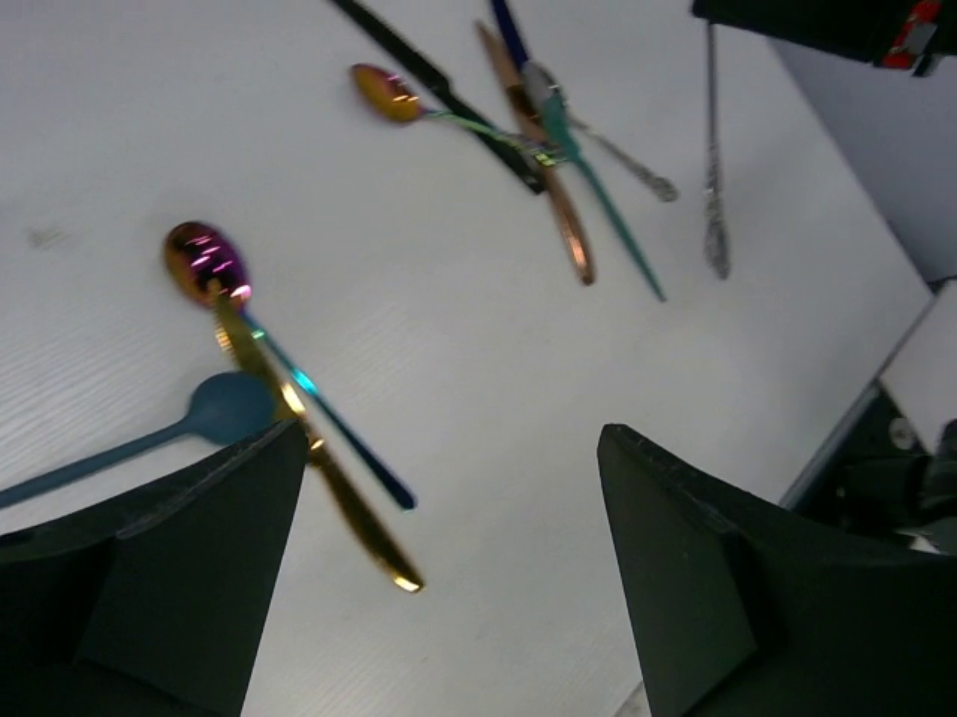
[INFO] the thin handle seen at column 394, row 486 left-right relation to gripper: left
[INFO] axial distance tip to the black knife: 344 mm
[INFO] the gold iridescent spoon seen at column 386, row 93 camera depth: 377 mm
[INFO] the gold iridescent spoon seen at column 386, row 93 side relative to gripper (left/right): left
[INFO] the black knife left/right from fingers: 44 mm to the left
